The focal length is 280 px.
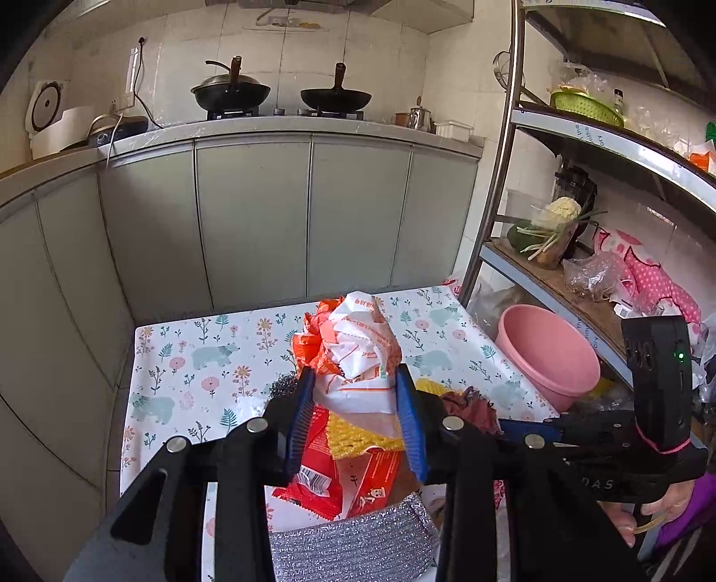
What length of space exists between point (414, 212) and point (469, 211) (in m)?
0.32

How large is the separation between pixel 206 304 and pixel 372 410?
3.526 ft

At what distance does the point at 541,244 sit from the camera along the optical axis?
22.29 inches

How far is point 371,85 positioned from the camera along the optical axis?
3.878ft

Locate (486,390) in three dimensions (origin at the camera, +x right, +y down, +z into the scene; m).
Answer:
(0.169, 0.111, 0.317)

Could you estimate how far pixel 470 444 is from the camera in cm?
6.5

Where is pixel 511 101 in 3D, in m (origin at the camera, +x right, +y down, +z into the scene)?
(0.396, -0.517, 0.475)

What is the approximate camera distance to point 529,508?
42mm

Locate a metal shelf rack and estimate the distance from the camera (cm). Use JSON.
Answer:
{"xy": [550, 293], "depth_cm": 51.4}

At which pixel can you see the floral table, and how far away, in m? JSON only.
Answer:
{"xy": [188, 358], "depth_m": 0.304}

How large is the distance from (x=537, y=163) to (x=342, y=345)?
1127 mm

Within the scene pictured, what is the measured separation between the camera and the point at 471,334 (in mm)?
401

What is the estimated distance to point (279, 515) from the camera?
0.580 ft

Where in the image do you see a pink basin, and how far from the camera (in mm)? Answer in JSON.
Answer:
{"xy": [545, 353], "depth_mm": 489}

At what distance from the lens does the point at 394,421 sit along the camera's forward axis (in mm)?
122

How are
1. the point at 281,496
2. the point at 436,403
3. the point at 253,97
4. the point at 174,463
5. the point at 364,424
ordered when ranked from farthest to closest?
the point at 253,97, the point at 281,496, the point at 364,424, the point at 436,403, the point at 174,463

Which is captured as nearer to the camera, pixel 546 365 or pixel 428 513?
pixel 428 513

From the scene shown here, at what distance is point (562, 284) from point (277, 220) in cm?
91.6

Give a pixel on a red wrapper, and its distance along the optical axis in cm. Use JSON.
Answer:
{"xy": [313, 474], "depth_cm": 16.6}

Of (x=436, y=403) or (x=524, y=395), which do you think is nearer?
(x=436, y=403)

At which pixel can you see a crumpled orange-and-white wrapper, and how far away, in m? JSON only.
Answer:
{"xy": [353, 344], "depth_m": 0.126}

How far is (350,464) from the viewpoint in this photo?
0.23 m
